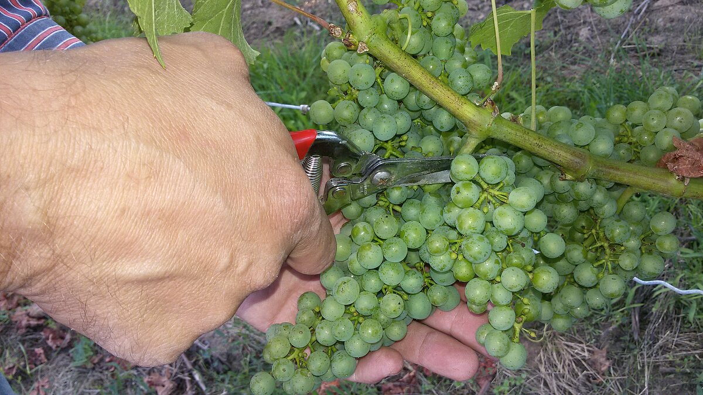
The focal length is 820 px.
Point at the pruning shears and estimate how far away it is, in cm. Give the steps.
Location: (361, 168)
Edges: (299, 157), (449, 180)
Apparent span = sqrt((449 - 299)^2 + (180 - 157)^2) = 152 px
Physical span ≈ 8.5 cm
Distance from the camera = focal length * physical span / apparent span = 820 * 8.5 / 152 = 45.9 cm
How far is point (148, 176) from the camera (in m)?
0.375
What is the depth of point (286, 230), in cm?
40.8
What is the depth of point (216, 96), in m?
0.397
